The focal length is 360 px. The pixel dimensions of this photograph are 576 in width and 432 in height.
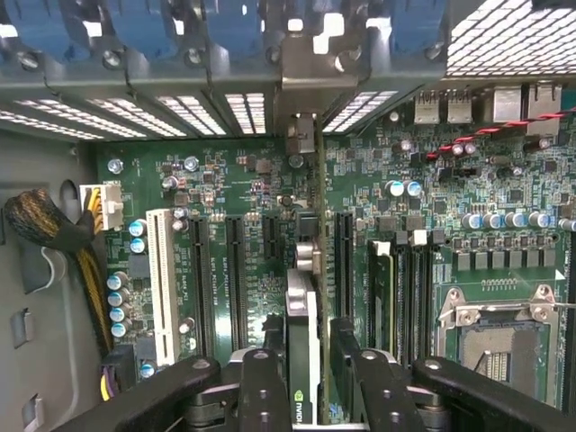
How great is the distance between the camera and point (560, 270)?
215 millimetres

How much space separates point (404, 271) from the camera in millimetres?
207

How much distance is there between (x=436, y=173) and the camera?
0.677 feet

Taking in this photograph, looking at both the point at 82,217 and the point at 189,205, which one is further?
the point at 189,205

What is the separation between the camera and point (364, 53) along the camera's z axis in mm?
91

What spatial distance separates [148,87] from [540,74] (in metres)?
0.173

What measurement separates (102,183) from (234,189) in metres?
0.074

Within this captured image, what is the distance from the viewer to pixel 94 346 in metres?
0.199

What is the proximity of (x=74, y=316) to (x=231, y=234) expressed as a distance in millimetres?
92

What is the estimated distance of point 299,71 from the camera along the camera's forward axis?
9.2 centimetres

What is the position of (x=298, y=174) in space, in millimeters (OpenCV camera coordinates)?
(6, -26, 203)

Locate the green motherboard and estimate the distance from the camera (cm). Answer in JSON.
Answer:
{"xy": [225, 180], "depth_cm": 20.2}

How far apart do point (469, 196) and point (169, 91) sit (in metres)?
0.180

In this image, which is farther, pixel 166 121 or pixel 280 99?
pixel 166 121

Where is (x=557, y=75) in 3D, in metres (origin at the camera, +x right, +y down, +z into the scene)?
(0.127, -0.068, 0.164)

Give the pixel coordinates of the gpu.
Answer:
(304, 338)

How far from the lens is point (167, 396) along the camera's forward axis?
85 millimetres

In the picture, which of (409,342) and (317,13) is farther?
(409,342)

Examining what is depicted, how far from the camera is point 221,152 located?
20.0 centimetres
